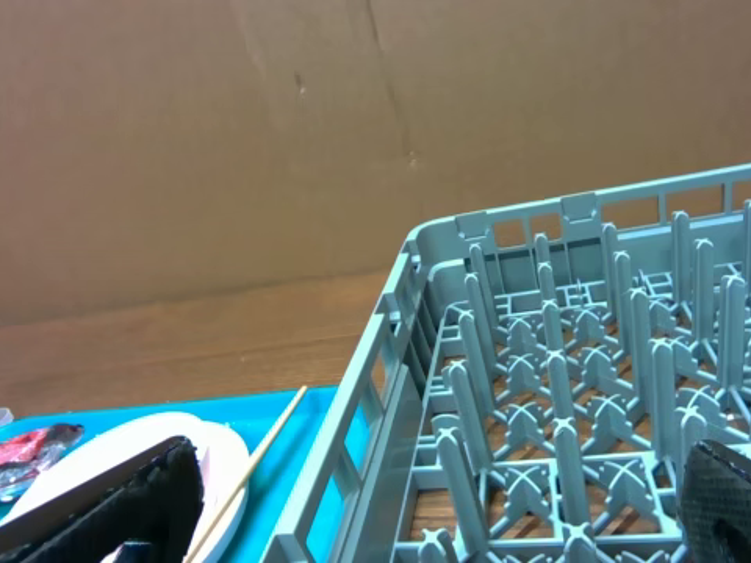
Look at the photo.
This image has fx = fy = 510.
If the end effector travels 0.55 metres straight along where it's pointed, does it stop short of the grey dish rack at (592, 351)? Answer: No.
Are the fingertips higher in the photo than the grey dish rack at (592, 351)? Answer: No.
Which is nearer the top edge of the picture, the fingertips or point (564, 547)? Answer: The fingertips.
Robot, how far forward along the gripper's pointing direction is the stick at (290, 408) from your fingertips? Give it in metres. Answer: 0.242 metres.
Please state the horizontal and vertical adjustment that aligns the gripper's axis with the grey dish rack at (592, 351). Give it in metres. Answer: 0.106 metres to the right / 0.123 metres down.
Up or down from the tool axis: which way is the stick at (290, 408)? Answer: Down.
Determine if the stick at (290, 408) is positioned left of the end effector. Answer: Yes.
